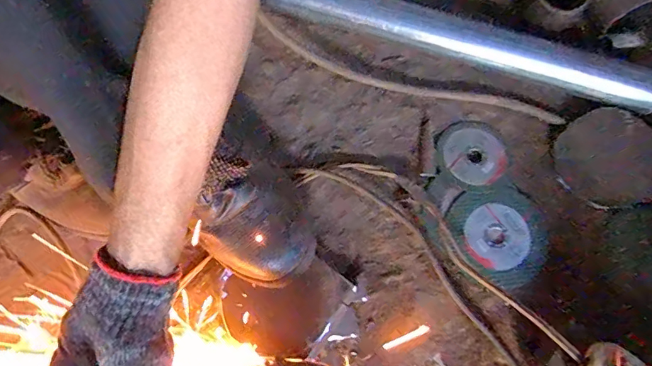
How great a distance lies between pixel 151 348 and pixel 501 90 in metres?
0.447

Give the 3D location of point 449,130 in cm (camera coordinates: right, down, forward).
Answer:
(13.8, -5.9, 51.2)

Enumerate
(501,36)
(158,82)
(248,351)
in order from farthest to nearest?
(501,36)
(248,351)
(158,82)

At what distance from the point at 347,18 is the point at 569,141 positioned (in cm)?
28.5

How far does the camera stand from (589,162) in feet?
1.662

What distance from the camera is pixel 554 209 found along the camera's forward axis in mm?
499

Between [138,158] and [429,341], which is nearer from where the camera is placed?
[138,158]

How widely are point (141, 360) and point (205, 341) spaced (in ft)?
0.519

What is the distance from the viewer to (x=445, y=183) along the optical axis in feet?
1.615

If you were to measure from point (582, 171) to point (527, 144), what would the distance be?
65 millimetres

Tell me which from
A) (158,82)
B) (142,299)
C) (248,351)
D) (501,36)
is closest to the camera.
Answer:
(158,82)

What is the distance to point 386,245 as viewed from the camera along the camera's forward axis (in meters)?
0.482

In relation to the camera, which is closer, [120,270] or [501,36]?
[120,270]

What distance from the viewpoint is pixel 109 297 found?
28.2 centimetres

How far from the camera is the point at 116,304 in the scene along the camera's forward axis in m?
0.279

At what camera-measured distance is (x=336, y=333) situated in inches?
17.91

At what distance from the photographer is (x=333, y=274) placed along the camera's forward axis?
458 millimetres

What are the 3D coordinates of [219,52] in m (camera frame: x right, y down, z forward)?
(-0.059, -0.072, 0.249)

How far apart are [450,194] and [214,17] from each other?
12.97 inches

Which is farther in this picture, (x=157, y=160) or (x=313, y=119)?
(x=313, y=119)

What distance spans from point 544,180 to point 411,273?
183mm

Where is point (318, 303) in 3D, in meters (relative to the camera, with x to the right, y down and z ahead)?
(-0.007, 0.120, 0.459)

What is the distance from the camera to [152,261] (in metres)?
0.281
